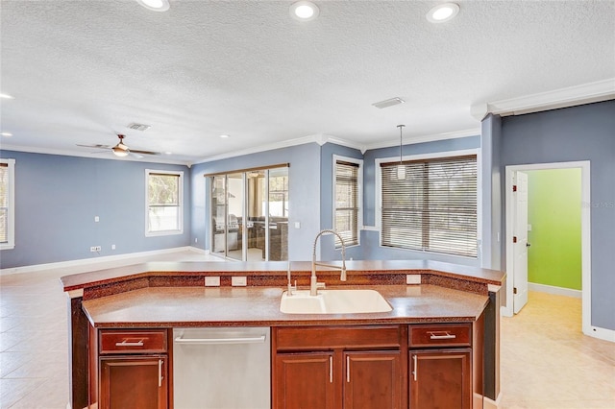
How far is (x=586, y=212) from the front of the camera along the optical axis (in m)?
3.25

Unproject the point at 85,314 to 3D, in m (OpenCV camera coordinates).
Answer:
(-1.49, 0.73, 1.93)

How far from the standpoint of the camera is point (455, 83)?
9.29 ft

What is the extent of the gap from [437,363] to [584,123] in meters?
3.32

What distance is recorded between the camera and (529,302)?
435cm

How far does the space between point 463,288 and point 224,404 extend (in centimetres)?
182

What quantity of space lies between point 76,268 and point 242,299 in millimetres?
6538

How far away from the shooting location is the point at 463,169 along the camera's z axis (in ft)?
15.8

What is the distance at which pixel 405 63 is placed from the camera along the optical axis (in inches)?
95.5

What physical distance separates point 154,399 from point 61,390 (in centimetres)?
143

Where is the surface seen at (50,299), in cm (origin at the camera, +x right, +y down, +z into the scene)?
(-401, 148, 452)

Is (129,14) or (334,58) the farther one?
(334,58)

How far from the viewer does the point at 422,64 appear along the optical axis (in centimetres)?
245

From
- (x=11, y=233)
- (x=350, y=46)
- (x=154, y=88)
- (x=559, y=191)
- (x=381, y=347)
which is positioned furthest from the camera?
(x=11, y=233)

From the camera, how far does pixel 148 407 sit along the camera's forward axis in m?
1.67

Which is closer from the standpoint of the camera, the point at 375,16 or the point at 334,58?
the point at 375,16

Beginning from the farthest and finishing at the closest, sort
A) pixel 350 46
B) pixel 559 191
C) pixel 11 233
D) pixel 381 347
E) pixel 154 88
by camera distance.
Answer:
pixel 11 233 > pixel 559 191 > pixel 154 88 > pixel 350 46 > pixel 381 347

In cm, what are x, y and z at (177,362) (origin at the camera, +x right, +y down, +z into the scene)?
(-75, 90, 166)

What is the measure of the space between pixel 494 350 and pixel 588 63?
249 centimetres

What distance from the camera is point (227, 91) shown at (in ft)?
10.0

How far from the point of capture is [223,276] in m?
2.33

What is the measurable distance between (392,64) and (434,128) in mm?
2472

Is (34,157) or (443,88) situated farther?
(34,157)
